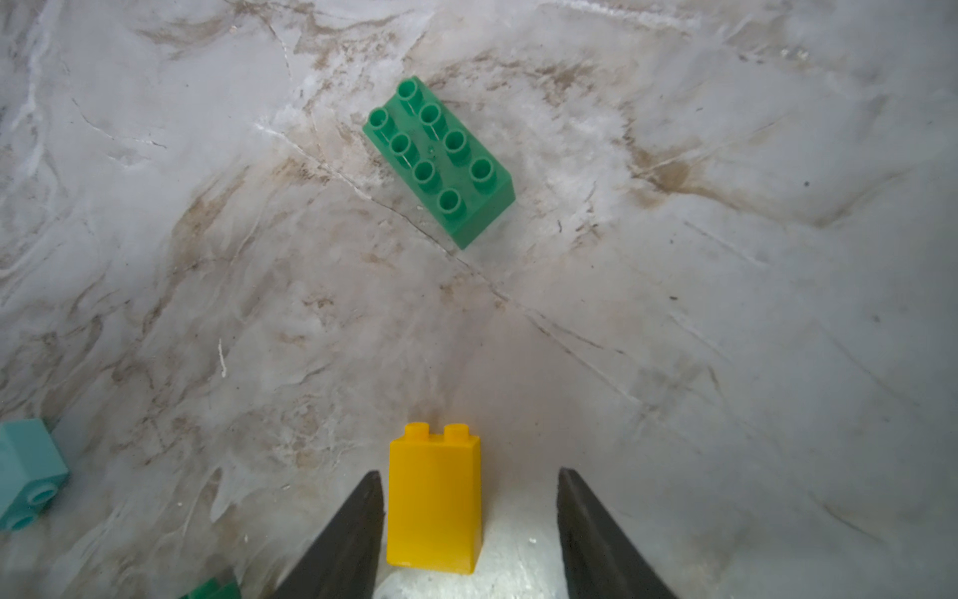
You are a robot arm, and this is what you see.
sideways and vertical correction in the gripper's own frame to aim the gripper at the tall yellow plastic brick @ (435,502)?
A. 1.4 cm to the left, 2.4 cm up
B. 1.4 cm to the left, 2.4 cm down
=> B
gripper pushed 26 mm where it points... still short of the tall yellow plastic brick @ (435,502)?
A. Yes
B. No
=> B
